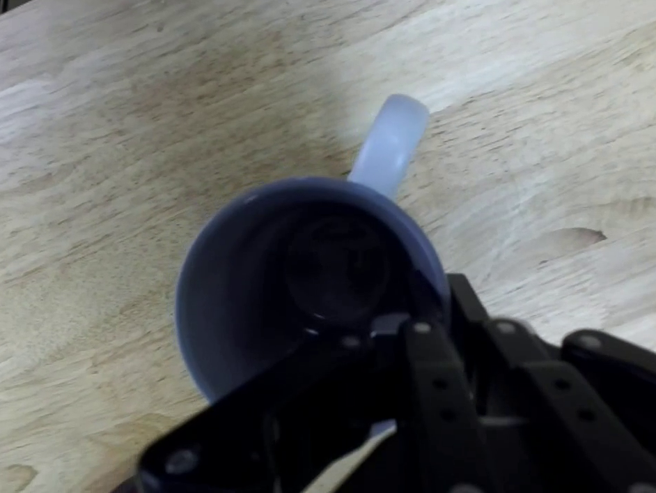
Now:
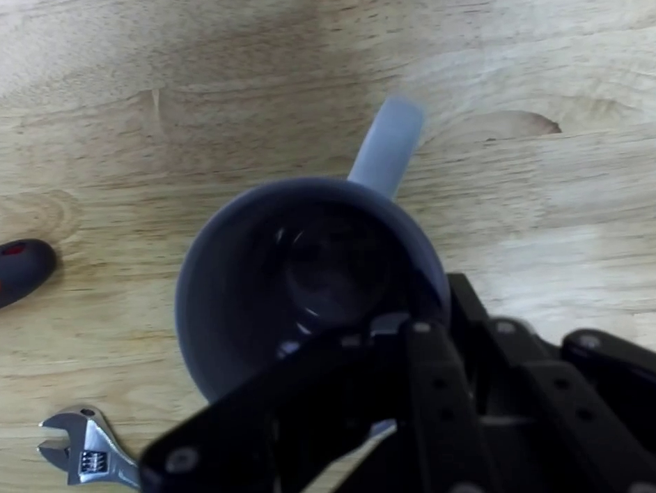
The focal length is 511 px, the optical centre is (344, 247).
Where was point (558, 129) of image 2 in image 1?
[602, 236]
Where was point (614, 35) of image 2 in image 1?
[635, 137]
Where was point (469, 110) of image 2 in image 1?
[516, 240]
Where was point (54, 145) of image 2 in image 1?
[131, 375]
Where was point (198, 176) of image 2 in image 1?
hidden
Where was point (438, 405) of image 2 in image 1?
on the gripper
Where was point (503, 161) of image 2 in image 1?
[559, 278]
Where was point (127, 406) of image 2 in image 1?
out of view
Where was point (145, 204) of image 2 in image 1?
hidden
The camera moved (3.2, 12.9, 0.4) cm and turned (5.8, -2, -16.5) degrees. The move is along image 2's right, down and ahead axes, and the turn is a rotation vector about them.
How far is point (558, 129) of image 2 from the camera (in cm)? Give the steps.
Same point in image 1: (602, 236)
Lens distortion: small
Corrected for the turn = (602, 236) rotated by (-5.8, 2, 16.5) degrees = (612, 366)
Disparity in y = 366 - 129 = 237 px
Pixels from centre = 366 - 247 = 119 px
Depth = (focal length * move down - pixels from centre * move ahead) / disparity = (511 * 12.9 - 119 * 0.4) / 237 = (6591.9 - 47.6) / 237 = 6544.3 / 237 = 27.6 cm
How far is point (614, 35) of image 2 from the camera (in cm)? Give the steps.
Same point in image 1: (635, 137)
Lens distortion: small
Corrected for the turn = (635, 137) rotated by (-5.8, 2, 16.5) degrees = (669, 278)
Disparity in y = 278 - 35 = 243 px
Pixels from centre = 278 - 247 = 31 px
Depth = (focal length * move down - pixels from centre * move ahead) / disparity = (511 * 12.9 - 31 * 0.4) / 243 = (6591.9 - 12.4) / 243 = 6579.5 / 243 = 27.1 cm
